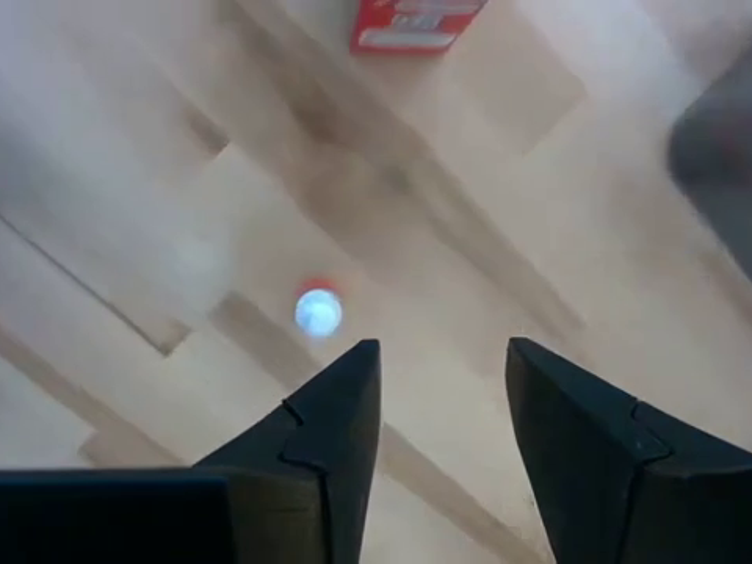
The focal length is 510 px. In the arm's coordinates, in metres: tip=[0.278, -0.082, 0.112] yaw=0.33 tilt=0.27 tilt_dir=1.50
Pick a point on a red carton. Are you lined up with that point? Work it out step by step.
Red carton: pixel (403, 25)
Spot straight below the gripper: (401, 286)
Offset right in the image ≈ -0.003 m
Offset up in the image ≈ 0.102 m
Image right, in the arm's axes = (cos(yaw), sin(yaw)) = (cos(0.33), sin(0.33)) = (0.946, 0.324)
Image up, in the arm's axes = (-sin(yaw), cos(yaw)) = (-0.324, 0.946)
Move = offset right × image right + offset up × image up = -0.003 × (0.946, 0.324) + 0.102 × (-0.324, 0.946) = (-0.036, 0.096) m
New position = tip + move = (0.278, -0.082) + (-0.036, 0.096) = (0.242, 0.014) m
Distance to move = √((-0.036)² + 0.096²) = 0.103 m
Lined up (within 0.02 m)? 0.103 ≥ 0.02, so no
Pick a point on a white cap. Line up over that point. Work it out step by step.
White cap: pixel (320, 307)
Spot straight below the gripper: (401, 286)
Offset right in the image ≈ -0.034 m
Offset up in the image ≈ -0.001 m
Image right, in the arm's axes = (cos(yaw), sin(yaw)) = (cos(0.33), sin(0.33)) = (0.946, 0.324)
Image up, in the arm's axes = (-sin(yaw), cos(yaw)) = (-0.324, 0.946)
Move = offset right × image right + offset up × image up = -0.034 × (0.946, 0.324) + (-0.001) × (-0.324, 0.946) = (-0.032, -0.012) m
New position = tip + move = (0.278, -0.082) + (-0.032, -0.012) = (0.246, -0.094) m
Distance to move = √((-0.032)² + (-0.012)²) = 0.034 m
Lined up before moving (within 0.02 m)? 0.034 ≥ 0.02, so no
